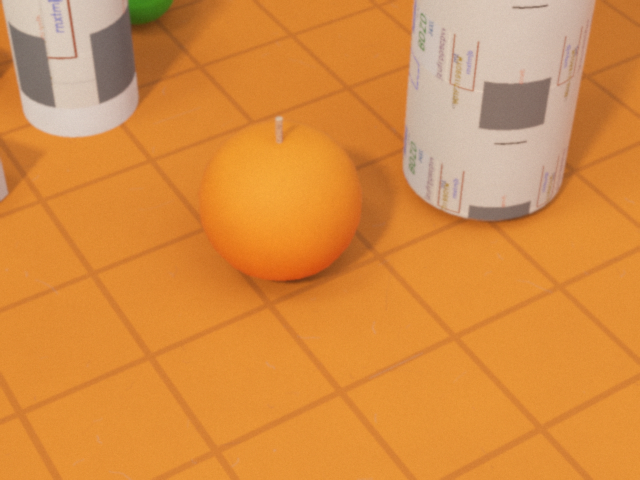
1. Camera-to-spot at x=465, y=107 range (mm)?
456
2. Camera-to-spot at x=87, y=269 range (mm)?
476
3. Camera-to-spot at x=425, y=185 range (mm)?
493
4. Camera-to-spot at x=423, y=282 range (mm)?
473
5. Camera-to-spot at x=279, y=263 range (mm)?
444
6. Camera-to-spot at x=34, y=64 range (mm)?
513
